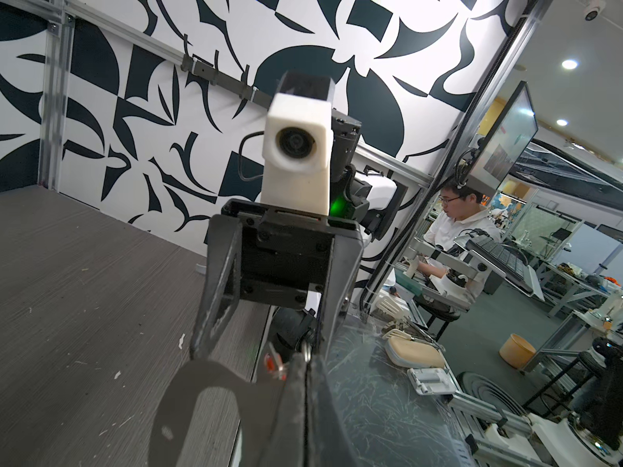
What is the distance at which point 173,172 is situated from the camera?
74.9 centimetres

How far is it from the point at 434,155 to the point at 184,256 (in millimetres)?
739

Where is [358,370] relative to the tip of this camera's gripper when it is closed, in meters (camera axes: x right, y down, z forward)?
(0.118, 0.262, 0.553)

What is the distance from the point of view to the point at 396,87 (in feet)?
2.176

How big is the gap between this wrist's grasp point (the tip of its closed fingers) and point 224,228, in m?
0.090

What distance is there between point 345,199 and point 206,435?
0.396 m

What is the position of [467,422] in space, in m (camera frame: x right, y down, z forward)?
(0.377, 0.428, 0.659)

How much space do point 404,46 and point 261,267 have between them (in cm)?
68.4

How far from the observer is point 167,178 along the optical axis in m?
0.755

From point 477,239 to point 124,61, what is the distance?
39.11 inches

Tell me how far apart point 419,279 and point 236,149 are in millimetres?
1075

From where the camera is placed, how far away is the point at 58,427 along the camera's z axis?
0.338 m

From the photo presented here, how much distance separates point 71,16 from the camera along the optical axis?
60.7 cm

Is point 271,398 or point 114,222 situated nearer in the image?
point 271,398

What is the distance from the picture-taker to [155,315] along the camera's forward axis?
53.1 cm

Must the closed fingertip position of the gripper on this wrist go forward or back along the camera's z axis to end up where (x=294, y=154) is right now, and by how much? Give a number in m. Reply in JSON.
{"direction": "forward", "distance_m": 0.041}

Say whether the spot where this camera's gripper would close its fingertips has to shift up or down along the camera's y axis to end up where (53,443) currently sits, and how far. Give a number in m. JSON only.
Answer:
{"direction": "down", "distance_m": 0.196}

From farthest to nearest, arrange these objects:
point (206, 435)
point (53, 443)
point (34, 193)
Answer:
point (34, 193) > point (206, 435) > point (53, 443)

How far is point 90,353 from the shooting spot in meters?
0.421

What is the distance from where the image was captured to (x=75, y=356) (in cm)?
40.9

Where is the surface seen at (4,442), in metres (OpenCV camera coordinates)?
(-0.362, 0.230, 0.308)

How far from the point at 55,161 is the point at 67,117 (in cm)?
12.6

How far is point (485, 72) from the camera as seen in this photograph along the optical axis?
2.131ft

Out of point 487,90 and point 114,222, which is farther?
point 114,222

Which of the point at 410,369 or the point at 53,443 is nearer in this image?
the point at 53,443

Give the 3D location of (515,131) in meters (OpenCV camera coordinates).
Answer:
(0.475, -0.224, 0.614)

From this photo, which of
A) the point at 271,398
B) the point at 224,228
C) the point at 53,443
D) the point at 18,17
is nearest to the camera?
the point at 271,398
